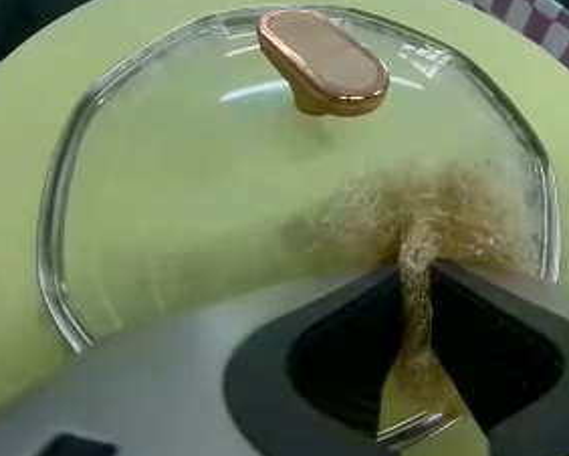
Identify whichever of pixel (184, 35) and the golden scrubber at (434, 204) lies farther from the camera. pixel (184, 35)
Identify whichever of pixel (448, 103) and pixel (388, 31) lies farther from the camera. pixel (388, 31)
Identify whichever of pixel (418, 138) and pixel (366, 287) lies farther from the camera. pixel (418, 138)
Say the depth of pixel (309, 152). 7.1 inches
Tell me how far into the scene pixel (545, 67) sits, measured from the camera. 7.9 inches
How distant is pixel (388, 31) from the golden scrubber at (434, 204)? 8.1 inches
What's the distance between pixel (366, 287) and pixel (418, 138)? 4.9 inches
